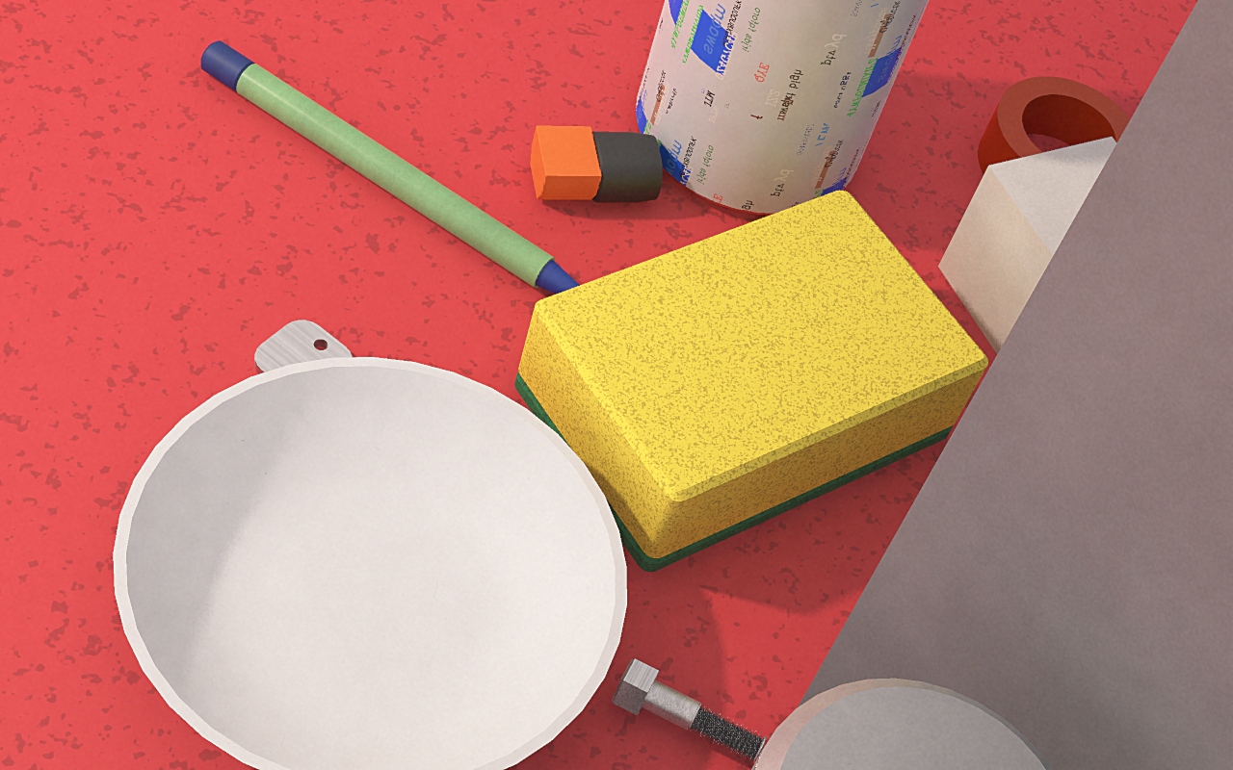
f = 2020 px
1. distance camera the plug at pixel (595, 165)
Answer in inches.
Approximately 24 inches.
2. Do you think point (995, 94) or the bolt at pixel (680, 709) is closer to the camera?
That would be the bolt at pixel (680, 709).
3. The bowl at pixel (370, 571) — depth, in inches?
Estimated at 21 inches.
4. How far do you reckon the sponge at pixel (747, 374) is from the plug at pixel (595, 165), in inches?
4 inches or so.
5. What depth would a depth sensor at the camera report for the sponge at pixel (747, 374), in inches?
21 inches or so.
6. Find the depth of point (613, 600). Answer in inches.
About 20 inches.
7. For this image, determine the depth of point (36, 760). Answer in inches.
19 inches.
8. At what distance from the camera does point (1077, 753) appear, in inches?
Estimated at 17 inches.
